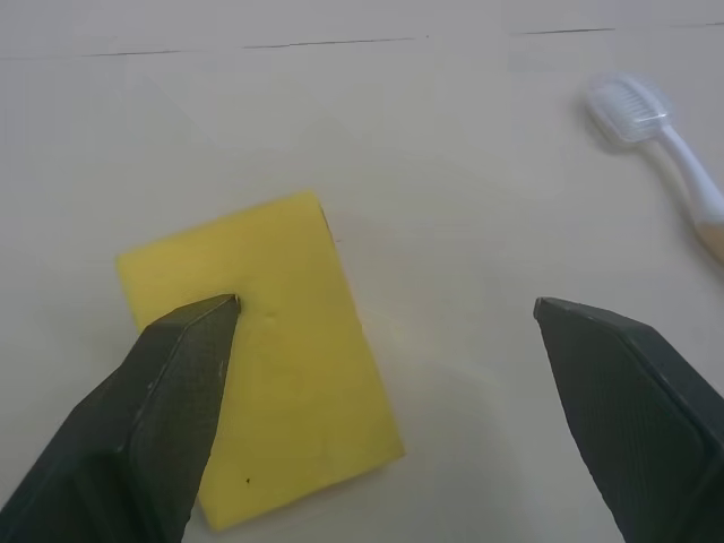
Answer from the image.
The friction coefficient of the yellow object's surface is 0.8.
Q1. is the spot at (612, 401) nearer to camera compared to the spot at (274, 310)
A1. yes

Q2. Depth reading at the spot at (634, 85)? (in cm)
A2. 19.2 centimeters

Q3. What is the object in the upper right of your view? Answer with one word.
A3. Toothbrush

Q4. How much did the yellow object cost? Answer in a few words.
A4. I can't tell from the photo.

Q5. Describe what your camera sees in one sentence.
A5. Two dark gripper fingers reach over a pale surface holding a flat yellow rectangular object and, at the upper right, a white toothbrush with a clear cover on its head.

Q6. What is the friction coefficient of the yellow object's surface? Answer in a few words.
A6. It is 0.8.

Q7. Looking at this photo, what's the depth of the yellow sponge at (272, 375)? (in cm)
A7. 10.1 centimeters

